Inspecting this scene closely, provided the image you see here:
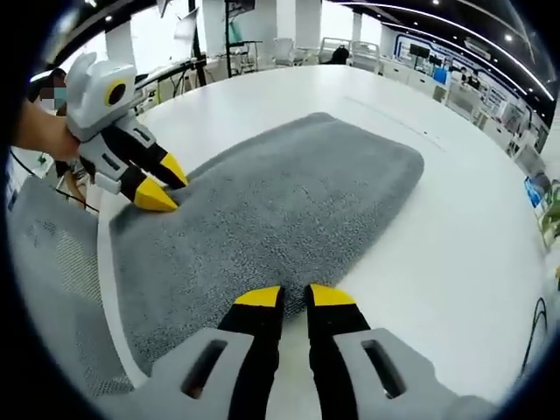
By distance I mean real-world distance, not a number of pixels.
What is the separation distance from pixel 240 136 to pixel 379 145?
0.206 metres

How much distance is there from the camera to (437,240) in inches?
5.93

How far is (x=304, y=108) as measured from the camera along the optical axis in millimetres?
340

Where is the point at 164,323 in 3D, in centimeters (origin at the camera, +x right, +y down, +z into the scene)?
(-9.7, 9.2, 9.6)

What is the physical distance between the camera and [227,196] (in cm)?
17.6

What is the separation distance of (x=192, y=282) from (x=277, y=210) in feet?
0.313

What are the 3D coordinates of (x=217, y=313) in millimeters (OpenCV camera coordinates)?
(-51, 77, 106)

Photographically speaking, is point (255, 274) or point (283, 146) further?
point (283, 146)

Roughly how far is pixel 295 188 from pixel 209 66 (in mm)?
2186

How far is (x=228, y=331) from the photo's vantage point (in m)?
0.063

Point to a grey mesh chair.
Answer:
[52,271]

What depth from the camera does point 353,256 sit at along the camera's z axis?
136mm

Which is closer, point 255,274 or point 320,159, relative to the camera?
point 255,274

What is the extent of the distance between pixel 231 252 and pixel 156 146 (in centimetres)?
15.6

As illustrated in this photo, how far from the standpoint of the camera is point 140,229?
14.7cm

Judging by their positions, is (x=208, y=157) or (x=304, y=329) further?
(x=208, y=157)

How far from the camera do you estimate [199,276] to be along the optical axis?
0.409 ft

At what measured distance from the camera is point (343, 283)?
13.0cm
